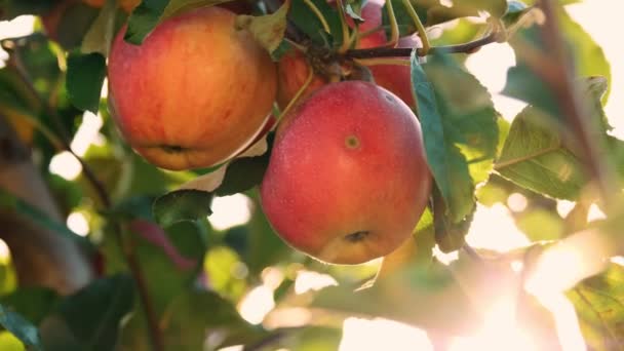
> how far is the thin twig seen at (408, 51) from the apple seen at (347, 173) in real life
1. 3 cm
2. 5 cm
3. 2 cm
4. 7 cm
4
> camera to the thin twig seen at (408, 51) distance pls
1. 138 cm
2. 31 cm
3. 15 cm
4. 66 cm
4
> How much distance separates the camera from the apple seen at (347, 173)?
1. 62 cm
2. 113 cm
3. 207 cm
1
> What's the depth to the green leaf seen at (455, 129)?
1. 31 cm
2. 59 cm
2
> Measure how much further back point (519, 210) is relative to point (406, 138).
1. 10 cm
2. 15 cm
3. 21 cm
3
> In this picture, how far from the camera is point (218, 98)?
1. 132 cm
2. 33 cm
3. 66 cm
3
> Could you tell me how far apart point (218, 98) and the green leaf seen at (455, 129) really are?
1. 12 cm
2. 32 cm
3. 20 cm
1
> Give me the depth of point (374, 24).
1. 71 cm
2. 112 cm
1
